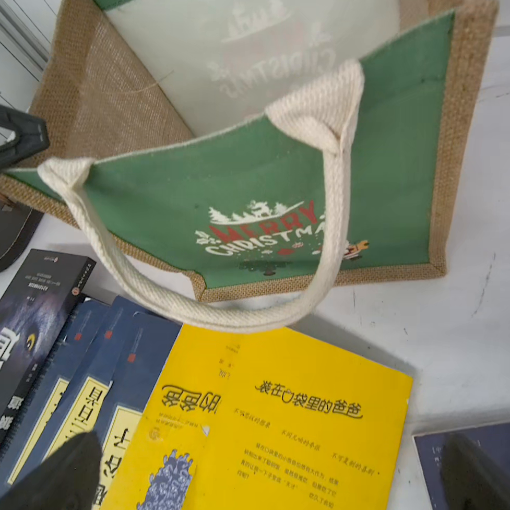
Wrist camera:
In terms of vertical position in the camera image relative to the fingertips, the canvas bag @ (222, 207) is further up.
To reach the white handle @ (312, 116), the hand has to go right.
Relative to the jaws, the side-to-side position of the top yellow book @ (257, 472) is 0.011 m to the left.
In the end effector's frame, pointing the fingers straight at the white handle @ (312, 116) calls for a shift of 0.016 m to the right and 0.071 m up.
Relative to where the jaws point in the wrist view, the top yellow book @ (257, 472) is 0.173 m down.
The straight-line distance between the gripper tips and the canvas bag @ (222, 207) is 0.144 m.
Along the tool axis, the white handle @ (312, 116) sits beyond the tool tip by 0.085 m.
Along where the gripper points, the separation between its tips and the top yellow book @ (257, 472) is 0.107 m.
